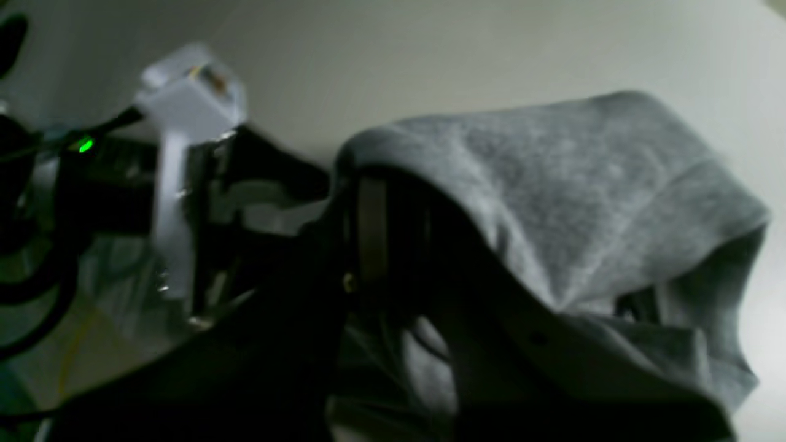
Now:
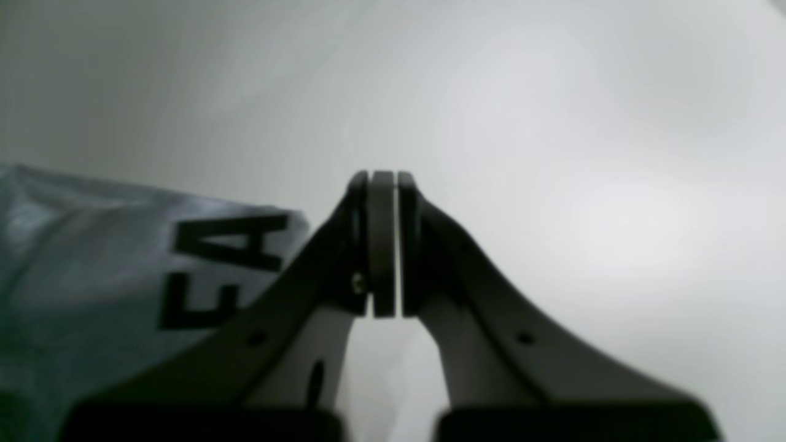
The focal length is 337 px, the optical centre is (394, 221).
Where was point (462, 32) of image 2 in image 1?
[765, 113]
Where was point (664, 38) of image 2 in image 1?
out of view
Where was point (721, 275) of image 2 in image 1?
out of view
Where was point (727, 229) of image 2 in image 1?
out of view
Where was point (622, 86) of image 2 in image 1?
out of view
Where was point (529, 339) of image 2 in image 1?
on the gripper
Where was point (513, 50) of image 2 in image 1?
out of view
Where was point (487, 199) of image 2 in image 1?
[781, 247]
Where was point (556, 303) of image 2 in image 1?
out of view
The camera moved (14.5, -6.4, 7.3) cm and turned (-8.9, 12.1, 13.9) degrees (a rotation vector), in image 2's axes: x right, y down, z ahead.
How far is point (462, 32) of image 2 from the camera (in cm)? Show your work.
Same point in image 1: (765, 113)
Lens distortion: too large to triangulate
Depth by eye ~ 19.5 cm
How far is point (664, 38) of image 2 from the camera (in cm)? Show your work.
Same point in image 1: out of view, so can't triangulate
Depth by eye ~ 20.1 cm
